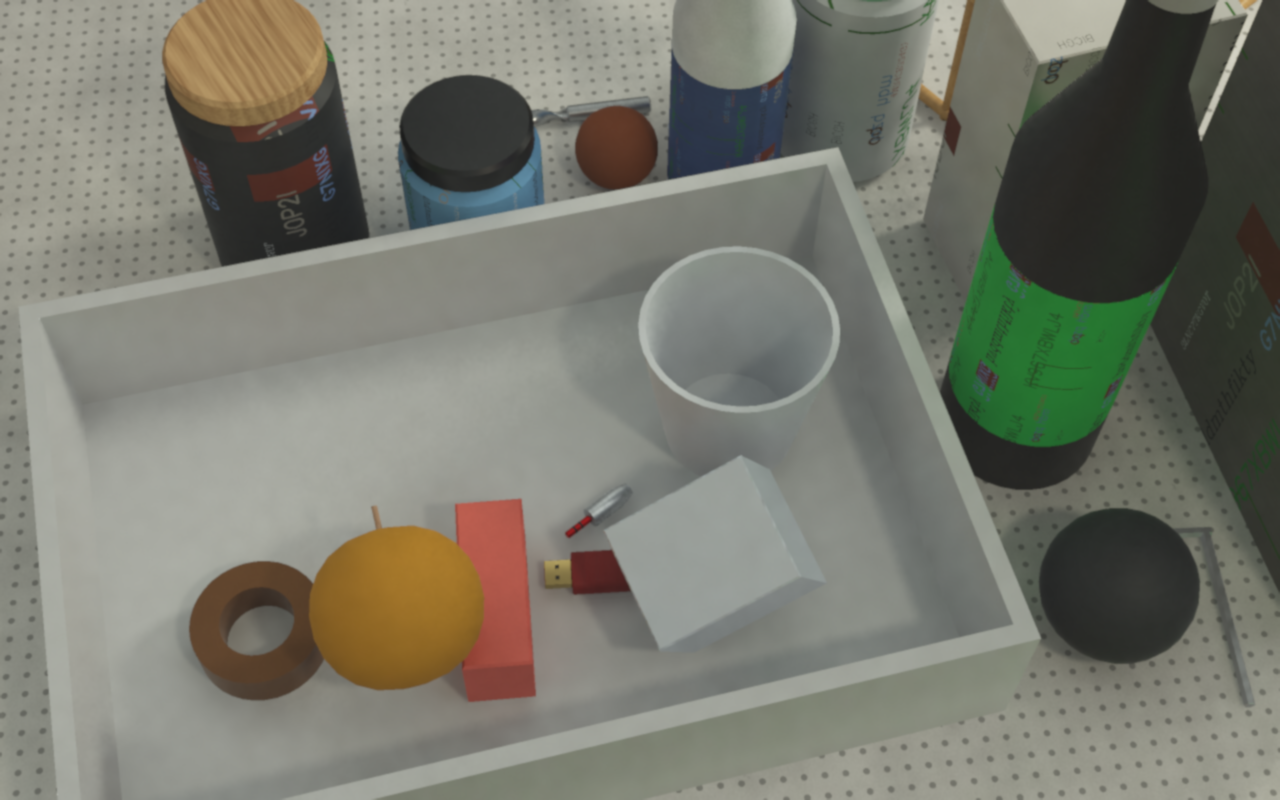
Q: What's the range from the camera to the point at column 392, row 453?
A: 803 mm
Q: What's the distance from my viewpoint to the box near column 714, row 556?
A: 700 mm
Q: Tell me if the point at column 1220, row 106 is nearer to the camera than 450 mm. (yes/no)
A: no
Q: Distance from camera to the block near column 504, row 600: does it exceed 340 mm? (yes/no)
A: yes
Q: How far does the jar near column 263, row 128 lie from the point of view of this shot?
A: 743 mm
Q: So how far is the box near column 714, row 556 from the block near column 504, row 600?
A: 93 mm
Q: Need the farther of the point at column 894, row 226 and the point at column 322, row 774 from the camera.
A: the point at column 894, row 226
